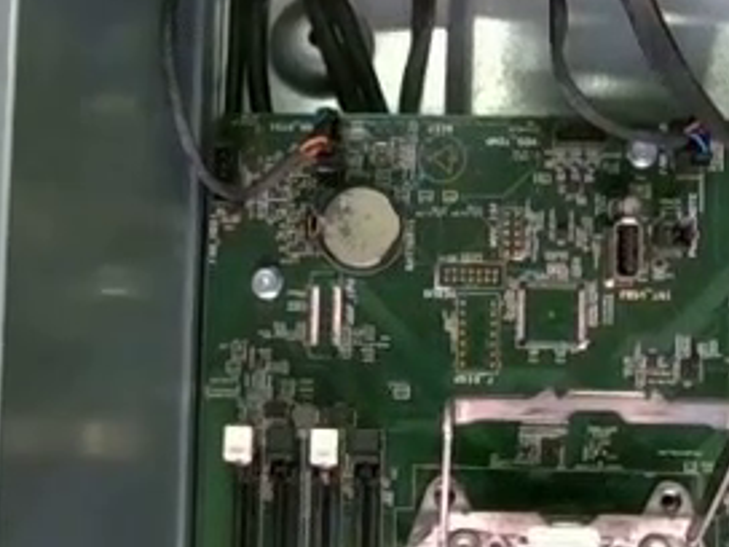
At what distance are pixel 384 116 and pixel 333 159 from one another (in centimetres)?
1.7

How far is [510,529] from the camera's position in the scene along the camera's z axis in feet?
0.836

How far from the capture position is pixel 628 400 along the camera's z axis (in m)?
0.264

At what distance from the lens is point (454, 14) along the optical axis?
0.957 ft

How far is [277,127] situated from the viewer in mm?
276

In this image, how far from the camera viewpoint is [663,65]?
0.715 ft

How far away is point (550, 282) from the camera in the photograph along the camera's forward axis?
0.268m

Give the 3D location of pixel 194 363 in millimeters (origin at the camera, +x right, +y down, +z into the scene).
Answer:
(-43, 23, 268)

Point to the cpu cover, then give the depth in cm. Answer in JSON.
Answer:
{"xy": [660, 414], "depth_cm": 26.3}

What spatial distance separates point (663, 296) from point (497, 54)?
0.259 feet

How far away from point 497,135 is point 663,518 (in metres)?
0.104

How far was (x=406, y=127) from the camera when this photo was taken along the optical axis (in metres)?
0.274

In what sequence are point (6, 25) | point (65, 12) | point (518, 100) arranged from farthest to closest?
1. point (518, 100)
2. point (65, 12)
3. point (6, 25)

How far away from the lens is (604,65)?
28.7 centimetres

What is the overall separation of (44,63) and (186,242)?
0.338 ft

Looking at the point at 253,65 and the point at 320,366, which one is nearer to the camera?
the point at 320,366

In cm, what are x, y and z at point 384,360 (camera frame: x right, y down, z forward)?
(0.5, 2.2, 26.8)

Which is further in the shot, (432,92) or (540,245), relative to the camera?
(432,92)
